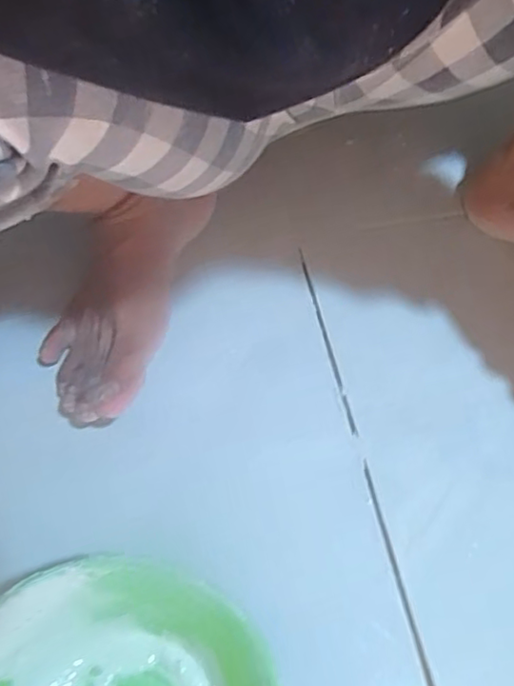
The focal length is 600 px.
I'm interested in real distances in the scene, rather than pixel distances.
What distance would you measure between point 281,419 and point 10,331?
0.201 metres

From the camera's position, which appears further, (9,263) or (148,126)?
(9,263)

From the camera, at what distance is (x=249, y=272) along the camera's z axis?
47.6cm

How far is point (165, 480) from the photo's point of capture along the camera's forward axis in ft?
1.384

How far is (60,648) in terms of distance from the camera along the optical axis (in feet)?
1.052

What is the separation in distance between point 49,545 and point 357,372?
0.793 ft

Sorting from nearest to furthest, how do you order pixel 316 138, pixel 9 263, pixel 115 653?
pixel 115 653
pixel 316 138
pixel 9 263

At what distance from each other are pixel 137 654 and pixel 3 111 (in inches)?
11.23

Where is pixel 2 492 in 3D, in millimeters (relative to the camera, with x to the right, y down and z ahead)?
(-164, 98, 392)

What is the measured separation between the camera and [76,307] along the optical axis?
434 millimetres

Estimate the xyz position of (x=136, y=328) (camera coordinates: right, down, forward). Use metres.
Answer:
(-0.076, -0.008, 0.394)

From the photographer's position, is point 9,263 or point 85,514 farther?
point 9,263

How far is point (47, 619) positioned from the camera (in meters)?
0.309

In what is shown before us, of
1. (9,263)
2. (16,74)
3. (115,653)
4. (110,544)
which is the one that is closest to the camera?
(16,74)

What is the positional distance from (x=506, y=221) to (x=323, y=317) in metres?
0.168

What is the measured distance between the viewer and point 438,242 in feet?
1.678

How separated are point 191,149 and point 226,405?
188 millimetres

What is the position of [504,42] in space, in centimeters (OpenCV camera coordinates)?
(14.6, -17.5, 36.5)

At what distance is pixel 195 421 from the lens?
43.8 cm

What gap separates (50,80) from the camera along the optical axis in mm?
229

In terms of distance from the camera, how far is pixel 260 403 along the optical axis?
442 mm

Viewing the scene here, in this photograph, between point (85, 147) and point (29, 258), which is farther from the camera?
point (29, 258)

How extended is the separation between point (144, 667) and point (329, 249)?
1.102ft
